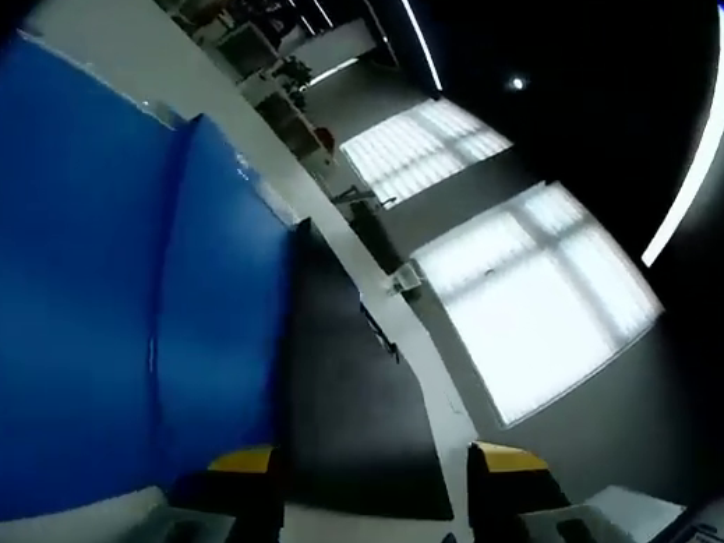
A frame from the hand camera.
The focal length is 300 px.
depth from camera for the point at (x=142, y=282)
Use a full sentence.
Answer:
In this image, the depth of the point at (x=142, y=282) is roughly 9.8 cm.
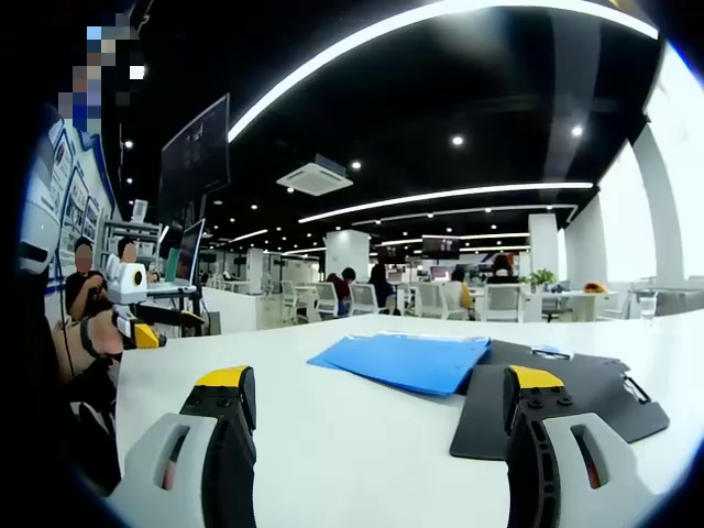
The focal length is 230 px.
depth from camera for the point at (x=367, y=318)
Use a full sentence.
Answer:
In this image, the depth of the point at (x=367, y=318) is roughly 116.3 cm.
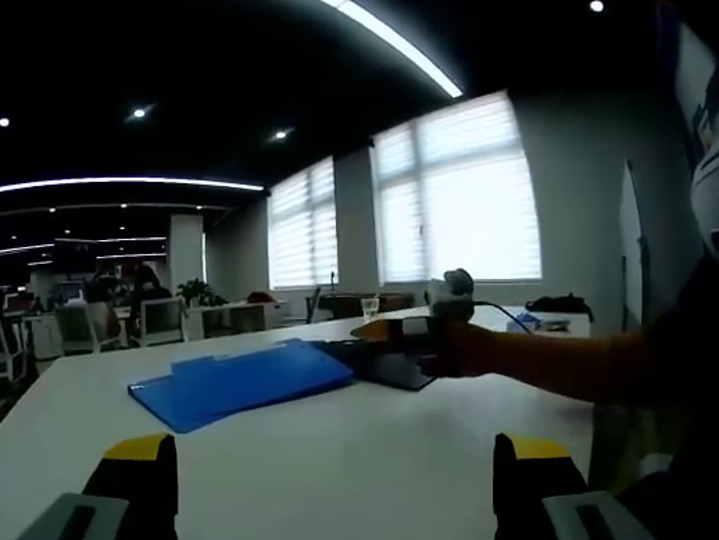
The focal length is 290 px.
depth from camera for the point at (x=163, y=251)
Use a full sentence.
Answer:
In this image, the depth of the point at (x=163, y=251) is roughly 620.8 cm.
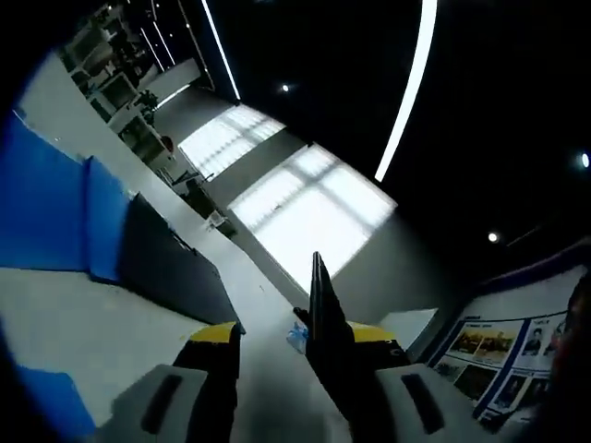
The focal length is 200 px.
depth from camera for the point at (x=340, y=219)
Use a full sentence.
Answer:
In this image, the depth of the point at (x=340, y=219) is roughly 253.6 cm.
